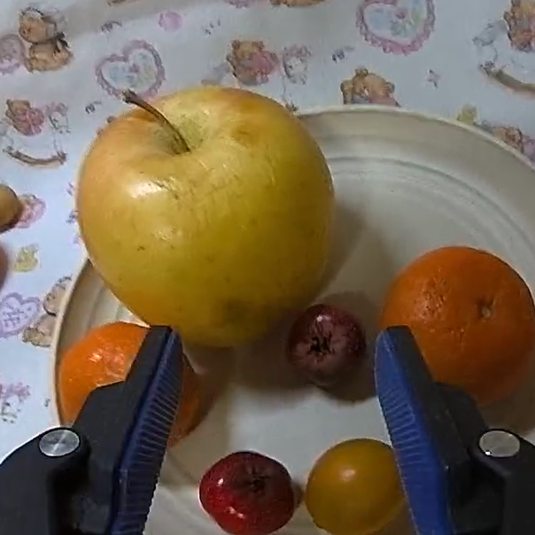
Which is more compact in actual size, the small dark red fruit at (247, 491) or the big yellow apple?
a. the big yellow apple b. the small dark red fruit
b.
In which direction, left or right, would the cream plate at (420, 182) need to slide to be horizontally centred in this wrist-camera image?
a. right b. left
b.
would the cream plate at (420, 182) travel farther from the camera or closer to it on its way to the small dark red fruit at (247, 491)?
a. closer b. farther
a.
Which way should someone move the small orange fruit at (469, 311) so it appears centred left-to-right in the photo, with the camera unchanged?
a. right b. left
b.
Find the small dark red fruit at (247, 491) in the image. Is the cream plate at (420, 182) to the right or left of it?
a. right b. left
a.
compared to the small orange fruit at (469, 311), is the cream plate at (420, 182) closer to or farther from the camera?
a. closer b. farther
b.
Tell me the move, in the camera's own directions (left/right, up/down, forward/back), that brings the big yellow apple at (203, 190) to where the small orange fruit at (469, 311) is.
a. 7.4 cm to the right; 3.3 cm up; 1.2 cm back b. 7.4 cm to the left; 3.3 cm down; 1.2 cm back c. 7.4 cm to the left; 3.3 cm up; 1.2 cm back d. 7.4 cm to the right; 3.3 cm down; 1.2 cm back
d.
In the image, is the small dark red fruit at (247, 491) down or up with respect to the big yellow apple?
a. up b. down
b.
